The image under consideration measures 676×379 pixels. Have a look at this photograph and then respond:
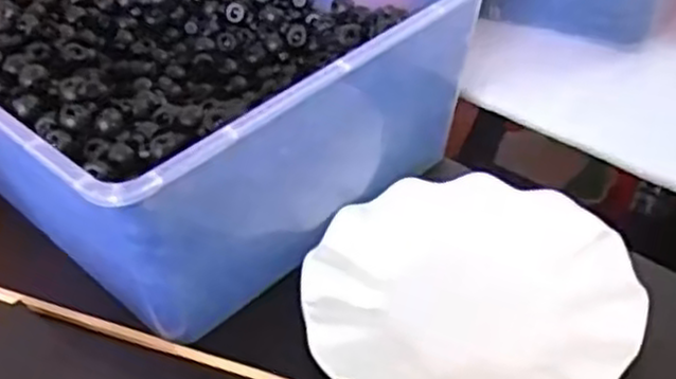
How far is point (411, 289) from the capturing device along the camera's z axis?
1.591 ft

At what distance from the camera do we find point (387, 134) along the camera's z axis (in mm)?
528

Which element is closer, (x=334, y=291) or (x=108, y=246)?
(x=108, y=246)

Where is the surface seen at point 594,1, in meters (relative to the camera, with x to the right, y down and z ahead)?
(0.204, -0.150, 0.660)

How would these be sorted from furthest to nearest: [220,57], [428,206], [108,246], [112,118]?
1. [220,57]
2. [428,206]
3. [112,118]
4. [108,246]

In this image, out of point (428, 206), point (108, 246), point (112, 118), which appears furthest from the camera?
point (428, 206)

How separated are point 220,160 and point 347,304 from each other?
12.6 centimetres

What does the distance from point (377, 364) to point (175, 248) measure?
126 mm

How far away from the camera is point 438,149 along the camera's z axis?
57.5 cm

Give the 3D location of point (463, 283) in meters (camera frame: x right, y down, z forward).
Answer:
(0.075, 0.056, 0.489)

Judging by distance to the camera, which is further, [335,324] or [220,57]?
[220,57]

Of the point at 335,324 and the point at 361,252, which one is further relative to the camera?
the point at 361,252

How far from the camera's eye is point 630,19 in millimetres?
656

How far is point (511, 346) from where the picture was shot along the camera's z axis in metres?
0.453

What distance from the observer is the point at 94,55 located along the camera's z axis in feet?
1.764

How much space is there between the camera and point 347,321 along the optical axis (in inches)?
18.05

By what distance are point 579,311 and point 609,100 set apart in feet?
0.756

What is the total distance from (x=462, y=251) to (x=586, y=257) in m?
0.072

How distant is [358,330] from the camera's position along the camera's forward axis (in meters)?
0.455

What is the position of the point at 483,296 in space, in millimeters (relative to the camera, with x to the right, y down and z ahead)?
(85, 63, 481)

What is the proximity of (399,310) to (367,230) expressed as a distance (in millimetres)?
64

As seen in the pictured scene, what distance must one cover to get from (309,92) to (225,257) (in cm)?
10.7

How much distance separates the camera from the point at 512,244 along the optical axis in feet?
1.655
